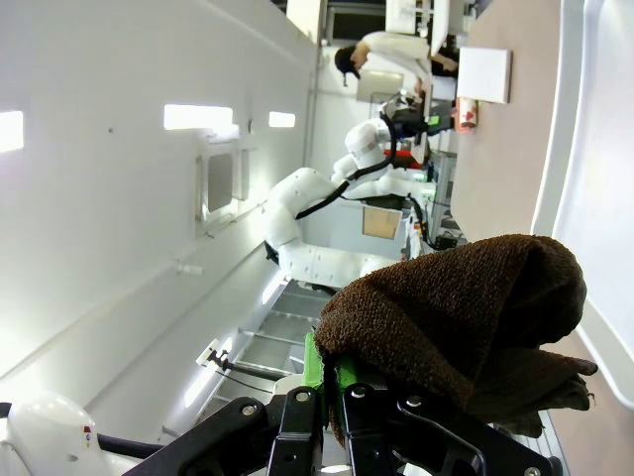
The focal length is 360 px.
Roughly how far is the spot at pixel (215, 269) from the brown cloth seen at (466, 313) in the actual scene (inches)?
Approx. 133.9 in
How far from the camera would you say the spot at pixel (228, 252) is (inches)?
Approx. 141.2 in
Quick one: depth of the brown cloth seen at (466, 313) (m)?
Approx. 0.113 m
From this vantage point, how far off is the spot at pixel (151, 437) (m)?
Approx. 2.442 m
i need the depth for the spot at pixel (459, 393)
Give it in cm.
Approx. 10.3 cm
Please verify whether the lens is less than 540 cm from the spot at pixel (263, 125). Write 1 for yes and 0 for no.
1
